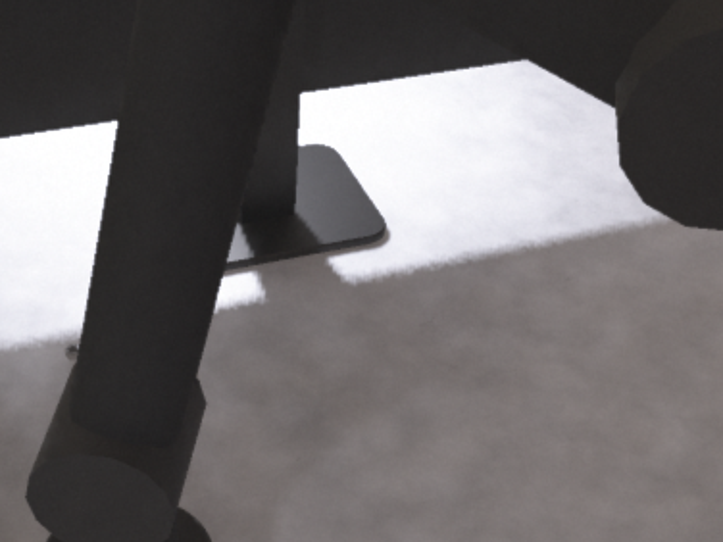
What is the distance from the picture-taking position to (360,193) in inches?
51.30

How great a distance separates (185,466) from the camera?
80.5 centimetres

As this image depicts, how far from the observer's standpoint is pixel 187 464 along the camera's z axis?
2.655 ft

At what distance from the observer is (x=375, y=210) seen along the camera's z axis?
1282 millimetres
